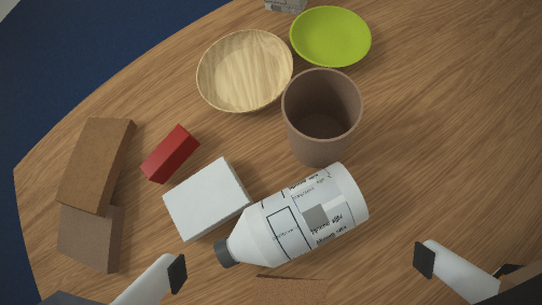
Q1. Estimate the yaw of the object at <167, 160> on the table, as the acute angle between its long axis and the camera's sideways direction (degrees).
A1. 47 deg

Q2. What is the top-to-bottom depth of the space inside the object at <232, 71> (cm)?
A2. 1.9 cm

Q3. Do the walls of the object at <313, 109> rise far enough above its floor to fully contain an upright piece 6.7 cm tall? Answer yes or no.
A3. Yes

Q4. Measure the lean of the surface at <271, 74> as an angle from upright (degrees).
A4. 90 deg

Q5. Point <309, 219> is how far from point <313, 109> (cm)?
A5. 13.0 cm

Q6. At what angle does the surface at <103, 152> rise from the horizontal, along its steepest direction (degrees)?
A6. 12 deg

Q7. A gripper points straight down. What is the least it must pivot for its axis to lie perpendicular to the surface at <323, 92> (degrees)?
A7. 90 deg

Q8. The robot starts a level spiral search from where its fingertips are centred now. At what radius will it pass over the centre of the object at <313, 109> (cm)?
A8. 11.6 cm

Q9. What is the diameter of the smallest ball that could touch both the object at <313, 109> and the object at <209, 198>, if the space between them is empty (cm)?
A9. 6.7 cm

